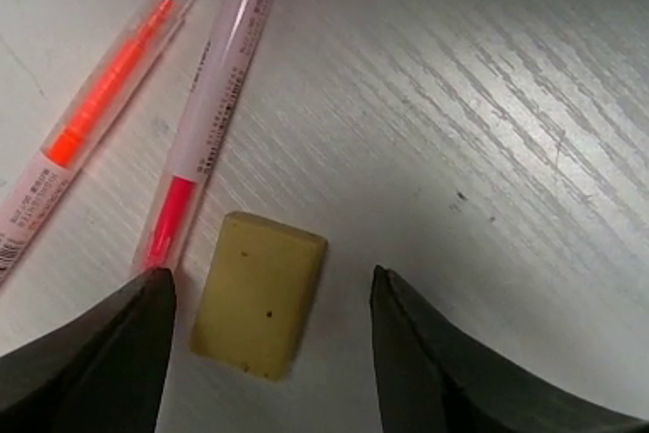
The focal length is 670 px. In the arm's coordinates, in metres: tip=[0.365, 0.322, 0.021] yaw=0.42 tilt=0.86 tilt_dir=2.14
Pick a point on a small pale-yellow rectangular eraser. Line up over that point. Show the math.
Small pale-yellow rectangular eraser: pixel (260, 294)
Going straight down, the gripper lands at: (271, 286)
Offset right in the image ≈ -0.002 m
Offset up in the image ≈ -0.001 m
Image right, in the arm's axes = (cos(yaw), sin(yaw)) = (cos(0.42), sin(0.42)) = (0.913, 0.408)
Image up, in the arm's axes = (-sin(yaw), cos(yaw)) = (-0.408, 0.913)
Move = offset right × image right + offset up × image up = -0.002 × (0.913, 0.408) + (-0.001) × (-0.408, 0.913) = (-0.001, -0.002) m
Target = tip + move = (0.365, 0.322) + (-0.001, -0.002) = (0.364, 0.320) m
Length of the move = √((-0.001)² + (-0.002)²) = 0.002 m
Lined up before moving (within 0.02 m)? 0.002 < 0.02, so yes
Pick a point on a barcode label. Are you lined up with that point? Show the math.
Barcode label: pixel (45, 194)
Going straight down, the gripper lands at: (271, 286)
Offset right in the image ≈ -0.056 m
Offset up in the image ≈ 0.020 m
Image right, in the arm's axes = (cos(yaw), sin(yaw)) = (cos(0.42), sin(0.42)) = (0.913, 0.408)
Image up, in the arm's axes = (-sin(yaw), cos(yaw)) = (-0.408, 0.913)
Move = offset right × image right + offset up × image up = -0.056 × (0.913, 0.408) + 0.020 × (-0.408, 0.913) = (-0.059, -0.005) m
Target = tip + move = (0.365, 0.322) + (-0.059, -0.005) = (0.306, 0.317) m
Length of the move = √((-0.059)² + (-0.005)²) = 0.059 m
Lined up (within 0.02 m)? 0.059 ≥ 0.02, so no
